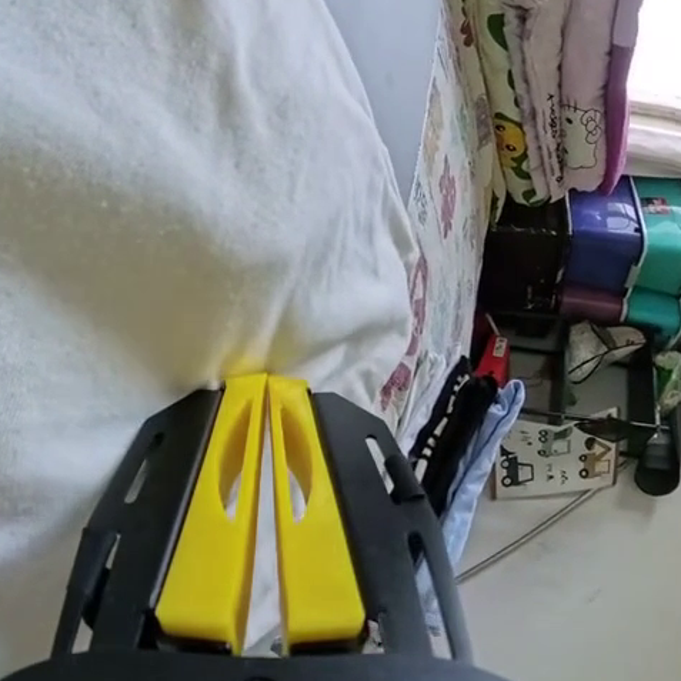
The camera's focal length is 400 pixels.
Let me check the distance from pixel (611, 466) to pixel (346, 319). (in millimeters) 3619mm.
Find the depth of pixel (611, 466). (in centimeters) 293.5cm.
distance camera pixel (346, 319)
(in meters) 0.343m.
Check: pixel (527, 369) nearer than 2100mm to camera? No.
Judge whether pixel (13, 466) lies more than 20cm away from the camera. No.
